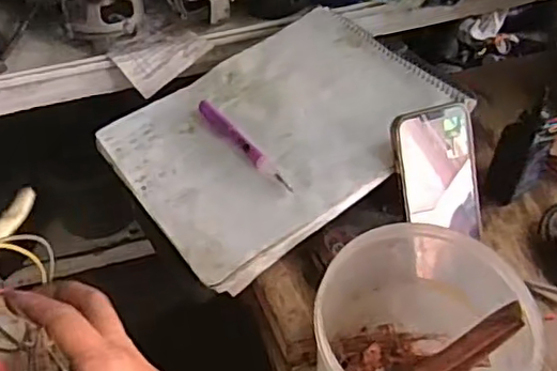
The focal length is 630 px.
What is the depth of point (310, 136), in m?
0.62
